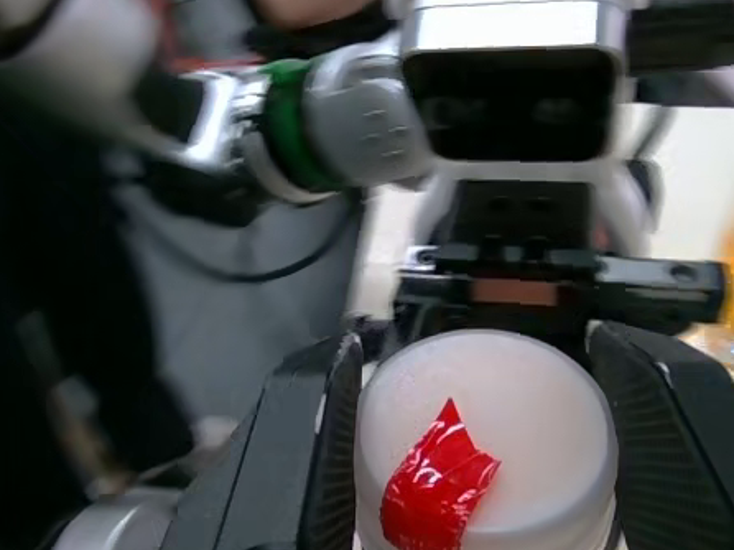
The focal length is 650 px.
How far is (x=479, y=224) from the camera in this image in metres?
0.15

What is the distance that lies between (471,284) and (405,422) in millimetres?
60

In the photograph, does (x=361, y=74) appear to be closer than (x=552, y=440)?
No

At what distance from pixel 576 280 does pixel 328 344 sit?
0.215ft

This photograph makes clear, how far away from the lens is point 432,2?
0.370ft

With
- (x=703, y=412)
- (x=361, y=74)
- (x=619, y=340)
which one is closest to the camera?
(x=703, y=412)

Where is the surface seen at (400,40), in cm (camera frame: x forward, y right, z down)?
(11.5, 0.6, -4.1)

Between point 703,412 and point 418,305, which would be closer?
point 703,412

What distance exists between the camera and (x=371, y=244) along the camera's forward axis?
45.8cm

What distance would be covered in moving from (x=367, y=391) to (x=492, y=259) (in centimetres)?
5.9

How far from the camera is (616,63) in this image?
10.5 cm

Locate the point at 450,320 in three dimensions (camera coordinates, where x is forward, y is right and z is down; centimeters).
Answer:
(14.5, 1.9, 1.0)

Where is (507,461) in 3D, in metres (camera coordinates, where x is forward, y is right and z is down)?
(0.080, 0.018, 0.024)

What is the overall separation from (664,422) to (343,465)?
0.04 m

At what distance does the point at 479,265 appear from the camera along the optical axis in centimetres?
14.3

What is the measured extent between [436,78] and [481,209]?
1.59 inches

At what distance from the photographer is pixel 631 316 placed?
0.449 ft

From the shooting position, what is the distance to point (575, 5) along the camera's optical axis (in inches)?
4.11

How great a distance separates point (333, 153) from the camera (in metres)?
0.28

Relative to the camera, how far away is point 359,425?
8.9 cm

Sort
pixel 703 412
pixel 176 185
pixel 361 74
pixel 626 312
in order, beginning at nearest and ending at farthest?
pixel 703 412, pixel 626 312, pixel 361 74, pixel 176 185

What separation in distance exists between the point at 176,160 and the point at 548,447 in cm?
26.8

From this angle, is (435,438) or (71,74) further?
(71,74)
